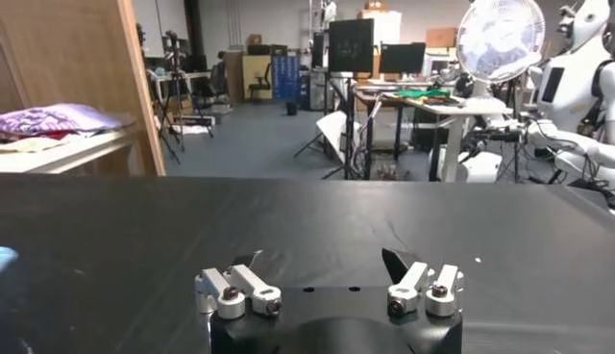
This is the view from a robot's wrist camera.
Which is further off, the spot at (66,102) or the spot at (502,247)?
=> Ranking the spot at (66,102) and the spot at (502,247) by depth, the farther comes out as the spot at (66,102).
Given the spot at (316,152) and the spot at (553,275), return the one closer to the camera.
=> In the depth comparison of the spot at (316,152) and the spot at (553,275), the closer one is the spot at (553,275).
Length of the straight line joining the spot at (553,275) and the spot at (66,102)?
=> The 3D distance between the spot at (553,275) and the spot at (66,102) comes to 1.73 metres.
Estimate depth: the spot at (21,90).
=> From the lens, the spot at (21,90) is about 1.31 metres away.
Give the depth of the spot at (281,164) relative to the camera.
=> From the lens, the spot at (281,164) is about 3.27 metres away.
